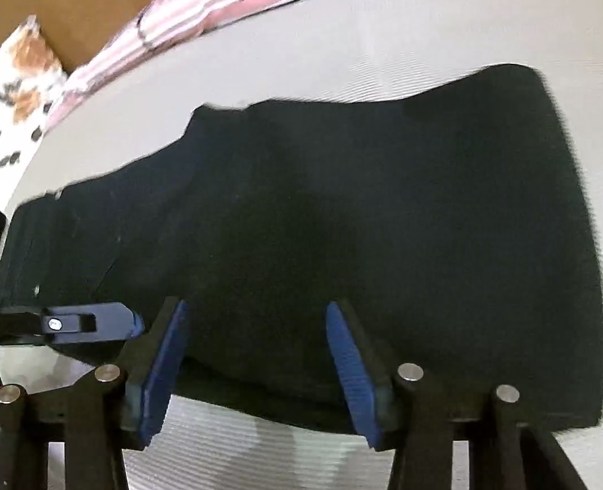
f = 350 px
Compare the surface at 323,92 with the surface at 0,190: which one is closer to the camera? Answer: The surface at 323,92.
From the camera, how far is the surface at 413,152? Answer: ~20.9 centimetres.
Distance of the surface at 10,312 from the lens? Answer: ~11.3 centimetres.
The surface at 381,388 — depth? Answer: ~7.8 centimetres.
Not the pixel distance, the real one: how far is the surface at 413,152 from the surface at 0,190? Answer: ~86.4 centimetres.
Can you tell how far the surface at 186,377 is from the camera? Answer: ~19.8 centimetres.
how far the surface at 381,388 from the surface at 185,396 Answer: ~15.7 centimetres.
